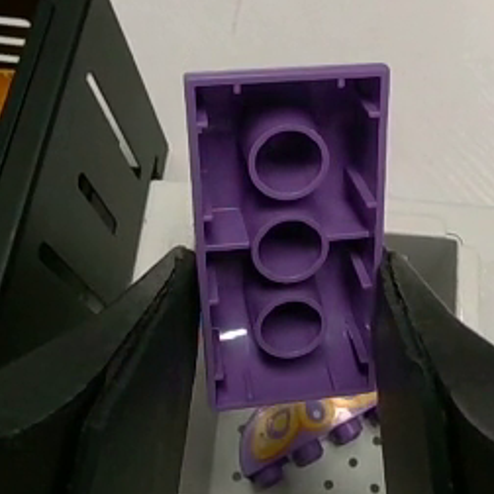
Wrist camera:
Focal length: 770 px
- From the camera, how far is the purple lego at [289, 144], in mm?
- Approximately 140 mm
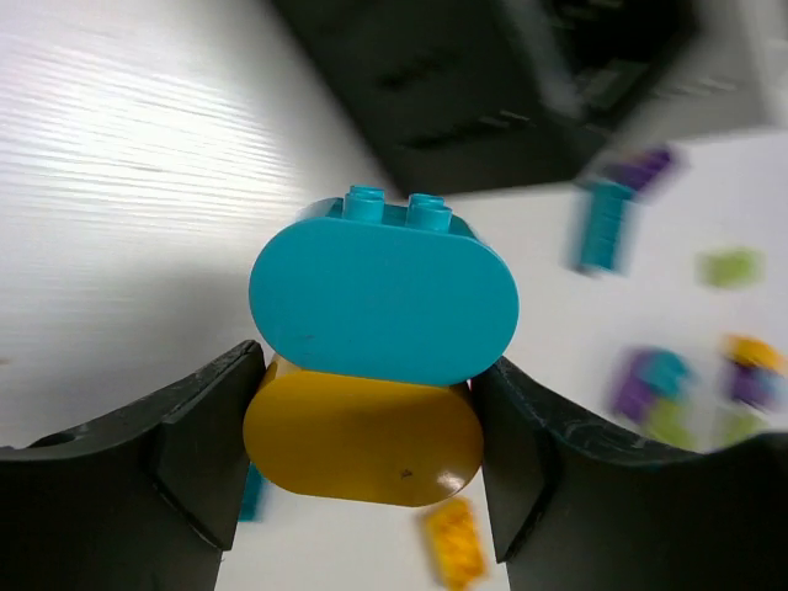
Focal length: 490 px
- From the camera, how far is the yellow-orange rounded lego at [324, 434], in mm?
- Approximately 123 mm
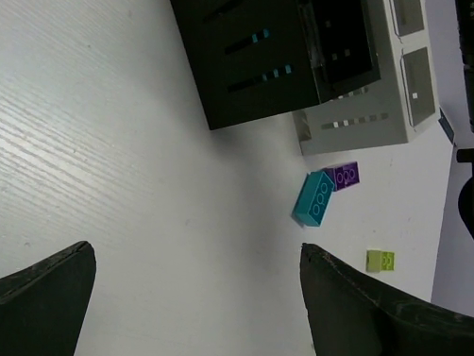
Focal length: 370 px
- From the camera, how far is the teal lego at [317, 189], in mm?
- Approximately 466 mm
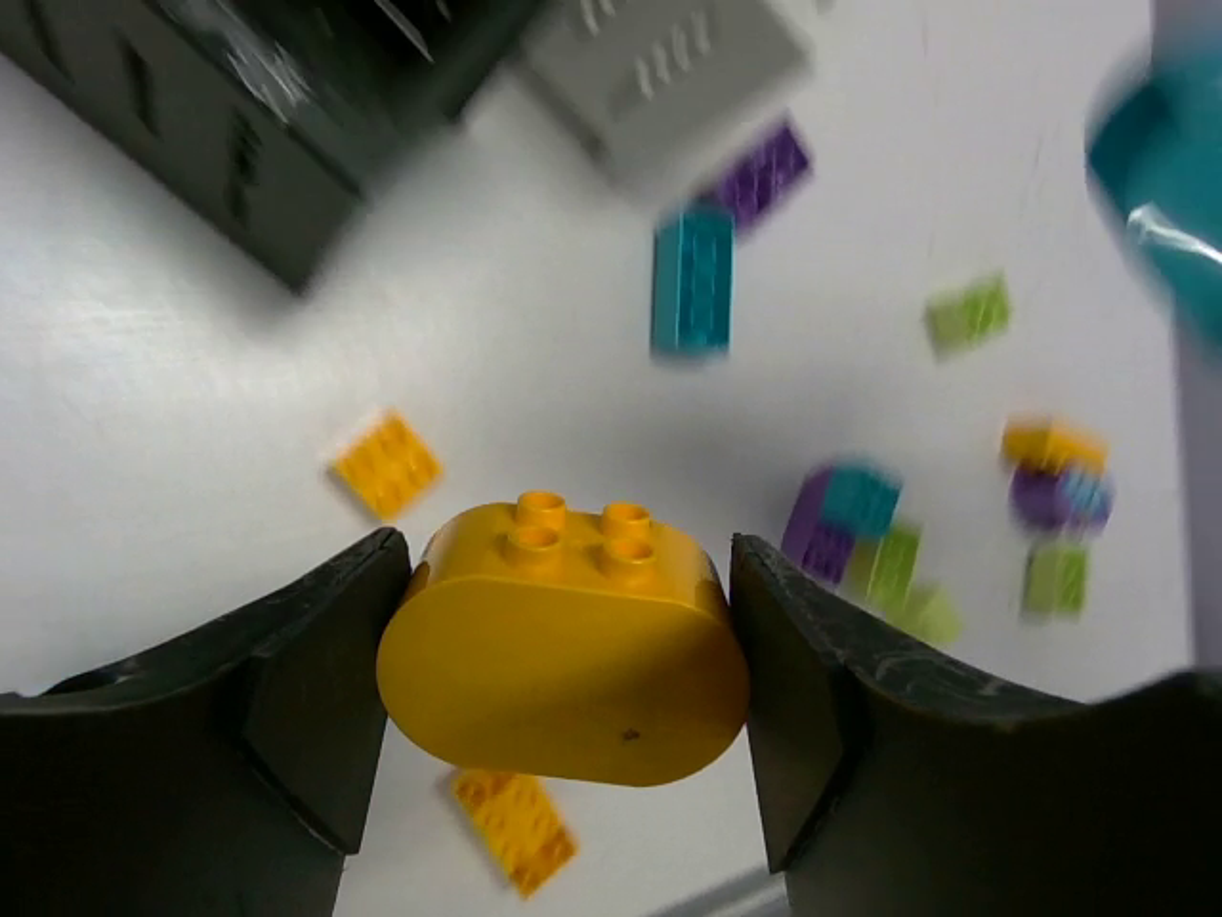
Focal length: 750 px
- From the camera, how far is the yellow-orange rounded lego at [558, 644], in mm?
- Approximately 122 mm
